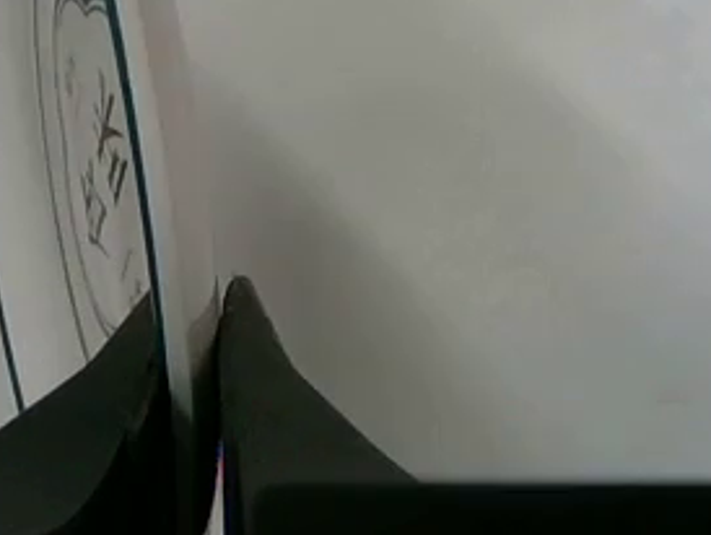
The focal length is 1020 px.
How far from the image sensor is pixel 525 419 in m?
0.384

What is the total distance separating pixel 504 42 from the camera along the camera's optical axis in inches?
15.35

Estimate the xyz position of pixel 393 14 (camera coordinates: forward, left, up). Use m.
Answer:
(0.402, -0.015, 0.101)

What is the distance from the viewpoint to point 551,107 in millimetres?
385

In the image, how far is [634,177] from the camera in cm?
37.6

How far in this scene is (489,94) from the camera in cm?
39.1

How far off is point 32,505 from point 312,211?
0.343 meters

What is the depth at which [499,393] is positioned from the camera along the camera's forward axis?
0.387m

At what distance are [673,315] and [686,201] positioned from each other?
4.1 centimetres

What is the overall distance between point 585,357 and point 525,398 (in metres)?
0.026

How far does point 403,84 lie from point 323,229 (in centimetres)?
6.6

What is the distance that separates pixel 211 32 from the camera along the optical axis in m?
0.424

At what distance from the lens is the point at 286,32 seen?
41.5cm

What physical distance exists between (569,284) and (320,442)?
0.305 meters

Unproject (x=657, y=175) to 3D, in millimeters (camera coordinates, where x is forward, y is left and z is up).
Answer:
(374, -107, 33)

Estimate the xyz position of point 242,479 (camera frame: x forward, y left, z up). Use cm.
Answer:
(7.8, 0.9, -1.6)

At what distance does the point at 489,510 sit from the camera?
0.035m

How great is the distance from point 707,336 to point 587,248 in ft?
0.164
